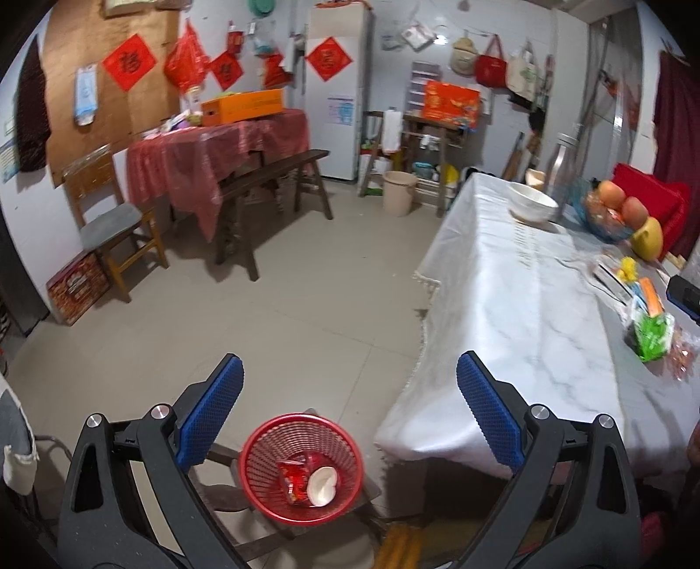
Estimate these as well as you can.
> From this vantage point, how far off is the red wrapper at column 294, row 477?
Approximately 44.3 centimetres.
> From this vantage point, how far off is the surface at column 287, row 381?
Approximately 93.2 centimetres.
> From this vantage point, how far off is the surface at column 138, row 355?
Approximately 91.1 centimetres.
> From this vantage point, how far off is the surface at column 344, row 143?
Approximately 224.4 centimetres.
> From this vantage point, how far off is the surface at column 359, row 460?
Approximately 37.7 centimetres.
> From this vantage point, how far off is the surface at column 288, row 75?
Approximately 205.4 centimetres.
